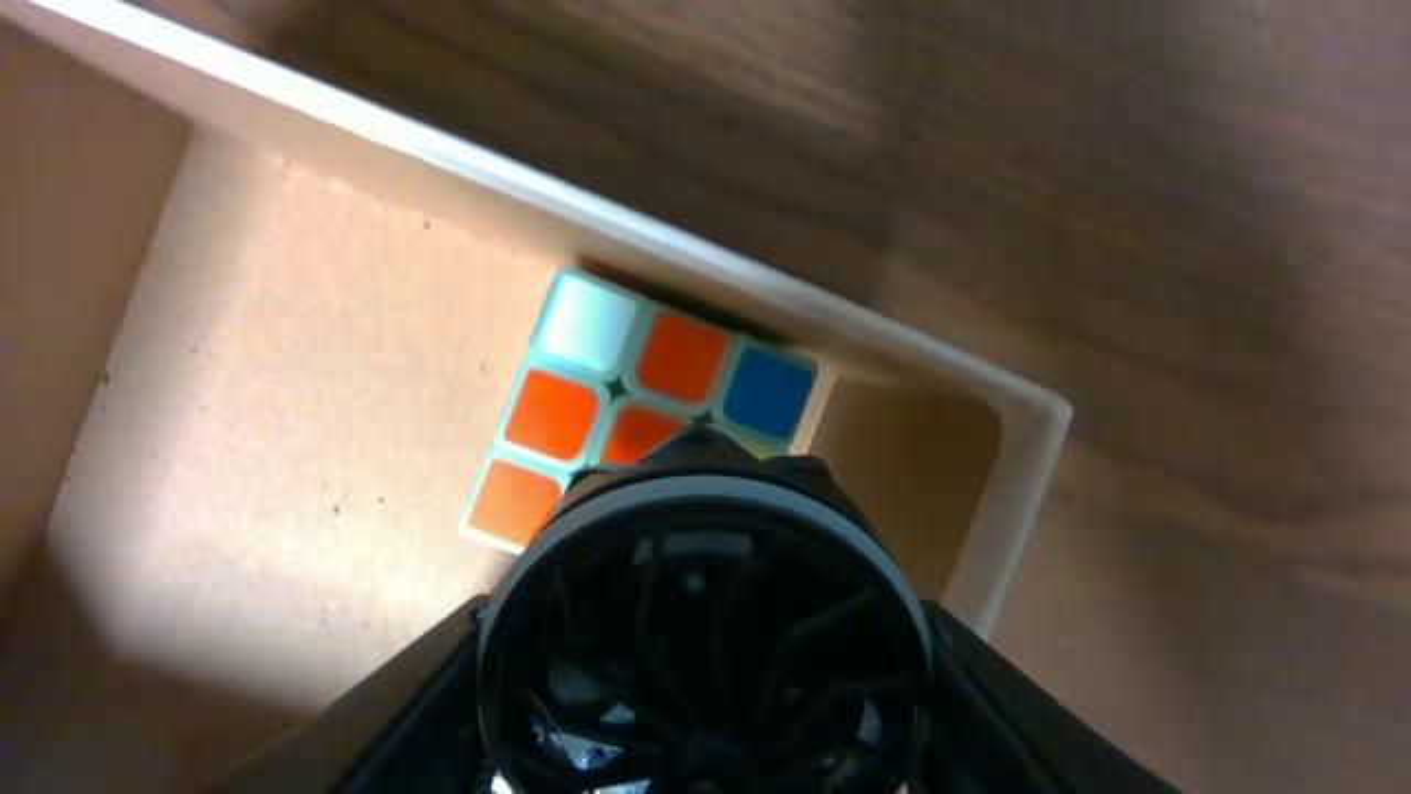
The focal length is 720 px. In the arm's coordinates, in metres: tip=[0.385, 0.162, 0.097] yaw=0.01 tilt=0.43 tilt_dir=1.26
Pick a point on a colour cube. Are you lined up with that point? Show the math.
Colour cube: at (640, 371)
Going straight down, the gripper lands at: (697, 656)
Error right in the picture ~ -0.005 m
Error up in the picture ~ 0.039 m
Picture right, in the arm's axes = (cos(yaw), sin(yaw)) = (cos(0.01), sin(0.01)) = (1.000, 0.010)
Picture up, in the arm's axes = (-sin(yaw), cos(yaw)) = (-0.010, 1.000)
Move = error right * picture right + error up * picture up = -0.005 * (1.000, 0.010) + 0.039 * (-0.010, 1.000) = (-0.005, 0.039) m
Goal = tip + move = (0.385, 0.162) + (-0.005, 0.039) = (0.380, 0.201) m
Length of the move = sqrt((-0.005)**2 + 0.039**2) = 0.039 m
Lined up (within 0.02 m)? 0.039 >= 0.02, so no
